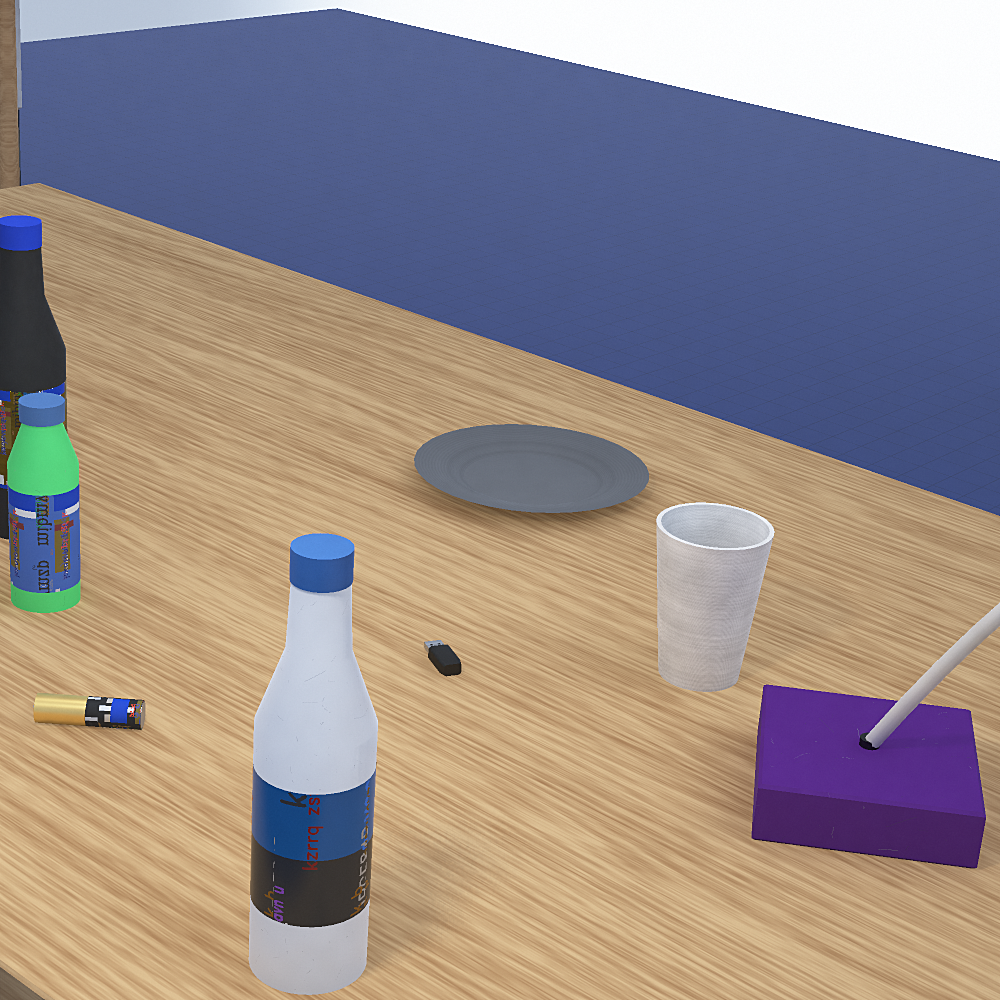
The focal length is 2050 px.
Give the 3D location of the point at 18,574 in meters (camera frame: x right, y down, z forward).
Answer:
(-0.324, 0.050, 1.383)

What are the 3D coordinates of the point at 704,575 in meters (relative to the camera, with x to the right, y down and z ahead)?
(0.130, 0.048, 1.305)

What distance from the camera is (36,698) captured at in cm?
124.4

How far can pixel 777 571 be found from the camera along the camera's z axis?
5.026 ft

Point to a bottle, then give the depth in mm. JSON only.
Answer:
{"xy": [43, 509], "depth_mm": 1360}

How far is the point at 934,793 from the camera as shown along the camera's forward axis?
3.840 ft

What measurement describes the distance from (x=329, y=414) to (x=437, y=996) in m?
0.823

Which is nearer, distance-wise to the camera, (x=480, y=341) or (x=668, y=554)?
(x=668, y=554)

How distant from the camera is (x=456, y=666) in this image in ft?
4.399

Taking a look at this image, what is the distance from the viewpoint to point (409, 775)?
1223mm

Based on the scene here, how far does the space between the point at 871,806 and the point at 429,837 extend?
25.0 cm

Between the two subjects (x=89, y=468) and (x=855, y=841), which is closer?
(x=855, y=841)

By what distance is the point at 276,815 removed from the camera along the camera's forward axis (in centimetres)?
98.6

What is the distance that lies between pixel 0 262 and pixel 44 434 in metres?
0.158

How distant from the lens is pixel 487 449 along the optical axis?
170.3 cm

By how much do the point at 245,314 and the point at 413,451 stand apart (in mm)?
383

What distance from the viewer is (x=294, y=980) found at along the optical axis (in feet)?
3.339

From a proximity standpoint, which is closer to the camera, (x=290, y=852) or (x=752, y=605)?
(x=290, y=852)

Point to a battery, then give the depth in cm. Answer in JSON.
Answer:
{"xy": [89, 711], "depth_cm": 124.1}
